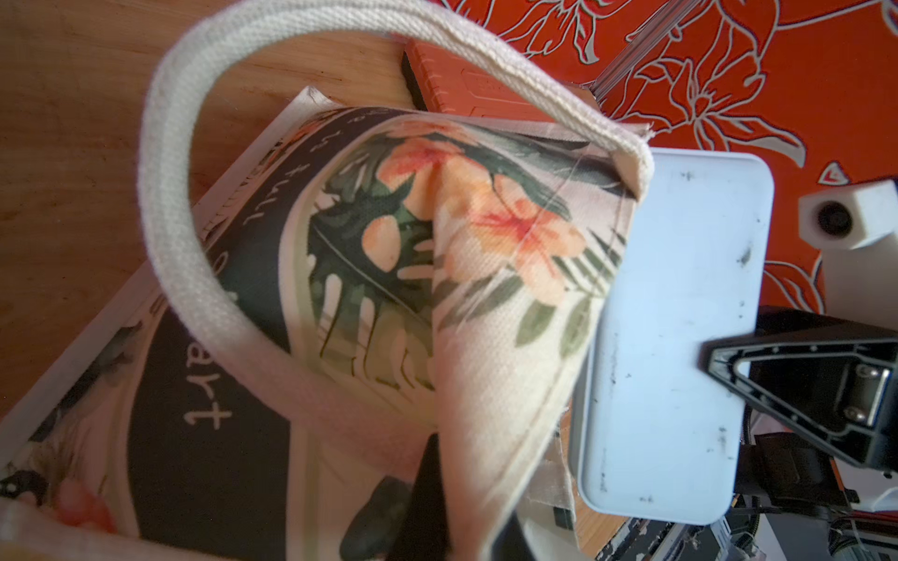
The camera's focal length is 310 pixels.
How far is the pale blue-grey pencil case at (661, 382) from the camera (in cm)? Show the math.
Actual size ~ 19.4 cm
Edge pixels: (643, 517), (694, 150)
Apparent size = sqrt((694 - 643)**2 + (517 - 150)**2) = 371 px
Distance = focal length * actual size / apparent size = 310 * 19.4 / 371 = 16.2 cm
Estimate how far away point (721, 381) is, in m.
0.171
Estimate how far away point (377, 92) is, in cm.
43.9
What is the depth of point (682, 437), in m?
0.177
